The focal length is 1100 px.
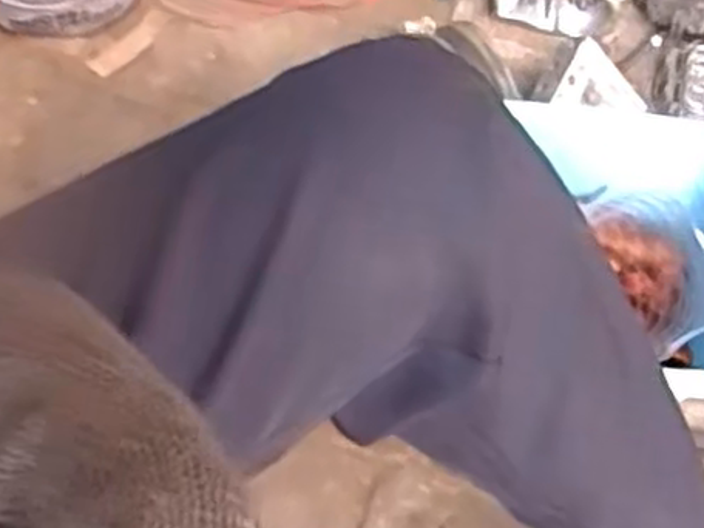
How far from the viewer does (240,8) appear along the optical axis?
3.268 ft

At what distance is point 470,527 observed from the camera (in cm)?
78.4

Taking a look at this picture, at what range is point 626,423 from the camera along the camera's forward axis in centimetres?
55.0

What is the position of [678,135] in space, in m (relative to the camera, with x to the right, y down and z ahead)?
(0.222, -0.087, 0.733)

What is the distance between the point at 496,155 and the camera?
1.482 ft

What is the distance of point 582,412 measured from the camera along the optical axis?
0.54 metres

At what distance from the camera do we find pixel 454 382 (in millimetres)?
480

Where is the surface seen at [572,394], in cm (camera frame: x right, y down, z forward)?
(10.7, 6.3, 52.9)

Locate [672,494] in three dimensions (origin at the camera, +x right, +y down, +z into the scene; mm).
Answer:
(171, 123, 579)

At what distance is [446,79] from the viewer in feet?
1.50

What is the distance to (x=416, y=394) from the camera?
19.52 inches

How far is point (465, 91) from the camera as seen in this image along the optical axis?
1.503 ft
